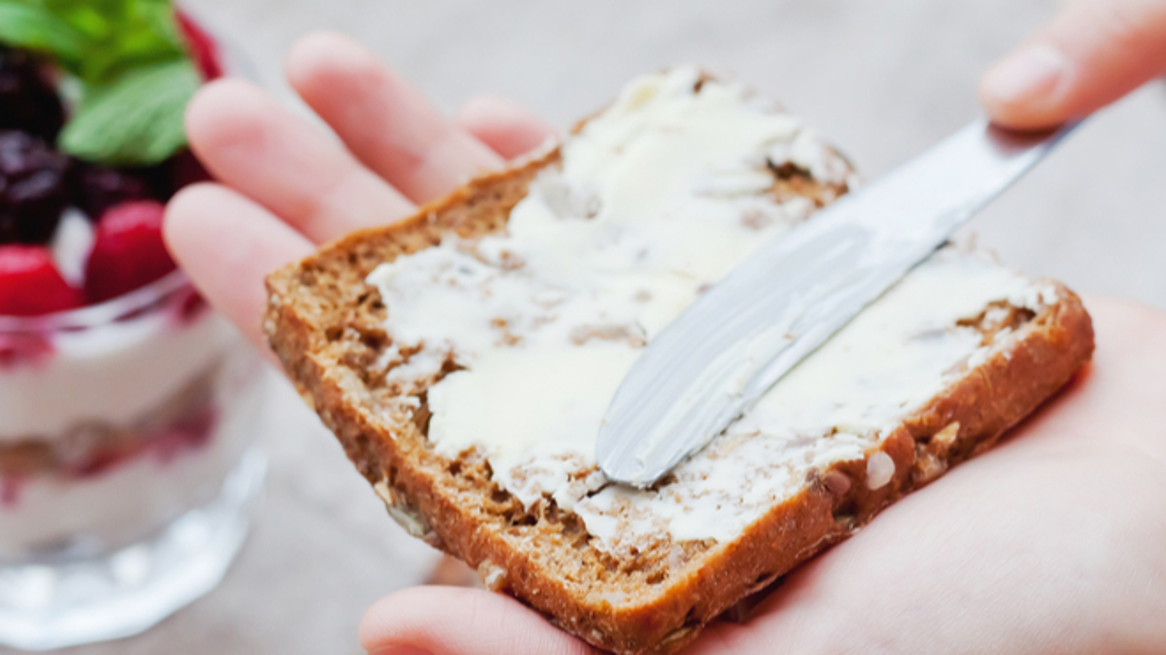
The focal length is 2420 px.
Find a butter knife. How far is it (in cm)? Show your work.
Location: (800, 298)
Edges: (597, 457), (1074, 123)
Size in pixels = sqrt((1074 - 597)**2 + (457 - 123)**2) = 582 px
True size ~ 8.5 cm
Depth = focal length * true size / size in pixels = 2420 * 8.5 / 582 = 35.3 cm
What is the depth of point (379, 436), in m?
0.342
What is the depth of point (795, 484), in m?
0.329
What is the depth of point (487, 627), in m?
0.314
